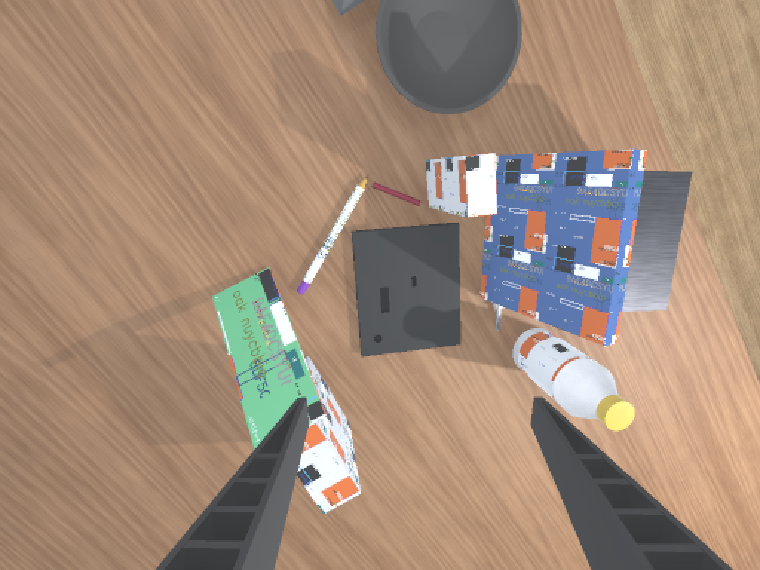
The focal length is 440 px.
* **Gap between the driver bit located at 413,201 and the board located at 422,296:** 0.8 inches
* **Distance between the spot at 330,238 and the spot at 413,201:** 3.9 inches
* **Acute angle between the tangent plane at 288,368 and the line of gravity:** 41 degrees
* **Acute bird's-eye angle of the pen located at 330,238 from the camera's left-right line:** 59 degrees
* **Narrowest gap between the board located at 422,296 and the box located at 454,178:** 0.8 inches
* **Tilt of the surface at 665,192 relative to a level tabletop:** 0 degrees
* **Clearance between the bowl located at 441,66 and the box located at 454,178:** 1.6 inches
